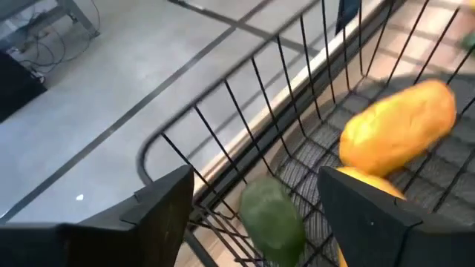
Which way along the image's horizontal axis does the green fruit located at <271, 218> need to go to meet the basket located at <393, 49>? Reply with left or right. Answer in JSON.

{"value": "right"}

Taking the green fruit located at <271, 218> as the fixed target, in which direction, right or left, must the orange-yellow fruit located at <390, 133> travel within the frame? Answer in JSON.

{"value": "left"}

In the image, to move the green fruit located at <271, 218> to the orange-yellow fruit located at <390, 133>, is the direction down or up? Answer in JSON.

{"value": "up"}

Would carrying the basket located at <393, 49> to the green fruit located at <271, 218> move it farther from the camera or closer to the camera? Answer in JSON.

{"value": "closer"}

